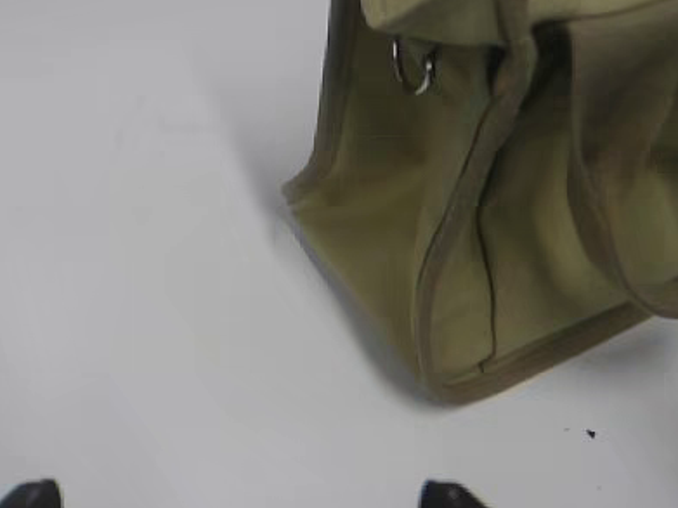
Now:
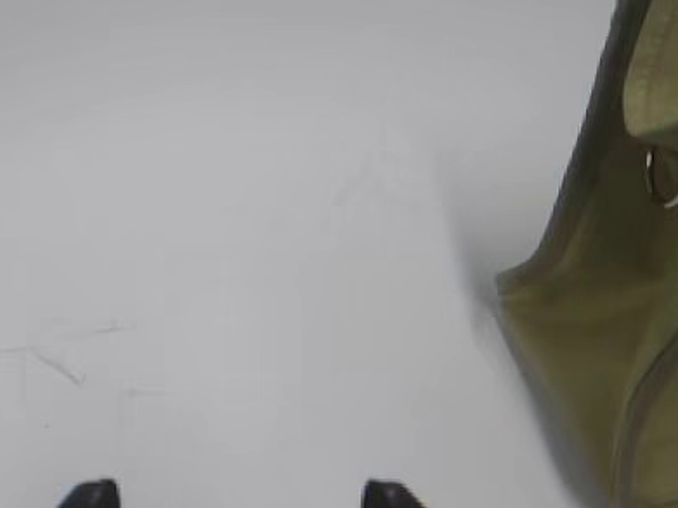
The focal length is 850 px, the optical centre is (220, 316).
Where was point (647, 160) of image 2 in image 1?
[393, 49]
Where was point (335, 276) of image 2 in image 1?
[127, 216]
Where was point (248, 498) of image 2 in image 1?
[81, 460]
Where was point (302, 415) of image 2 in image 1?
[120, 363]
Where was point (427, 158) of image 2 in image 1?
[195, 79]
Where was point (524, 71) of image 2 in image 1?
out of view
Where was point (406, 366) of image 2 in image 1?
[213, 292]
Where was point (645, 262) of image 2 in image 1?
[410, 149]
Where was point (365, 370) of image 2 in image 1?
[173, 304]
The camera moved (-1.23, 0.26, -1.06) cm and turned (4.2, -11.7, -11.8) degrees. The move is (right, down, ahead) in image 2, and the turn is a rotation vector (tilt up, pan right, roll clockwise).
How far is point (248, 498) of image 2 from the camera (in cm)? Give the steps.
Match in image 1: (81, 460)
Lens distortion: small
Corrected for the turn = (81, 460) rotated by (-4.2, 11.7, 11.8) degrees = (221, 508)
Shift in x = 221 - 248 = -27 px
Pixels from centre = 221 - 220 = 1 px
Depth = (focal length * move right - pixels from centre * move ahead) / shift = (850 * (-1.23) - 1 * (-1.06)) / (-27) = (-1045.5 - (-1.06)) / (-27) = -1044.44 / (-27) = 38.7 cm
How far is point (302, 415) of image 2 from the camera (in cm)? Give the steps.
Match in image 1: (120, 363)
Lens distortion: small
Corrected for the turn = (120, 363) rotated by (-4.2, 11.7, 11.8) degrees = (279, 422)
Shift in x = 279 - 302 = -23 px
Pixels from centre = 279 - 220 = 59 px
Depth = (focal length * move right - pixels from centre * move ahead) / shift = (850 * (-1.23) - 59 * (-1.06)) / (-23) = (-1045.5 - (-62.54)) / (-23) = -982.96 / (-23) = 42.7 cm
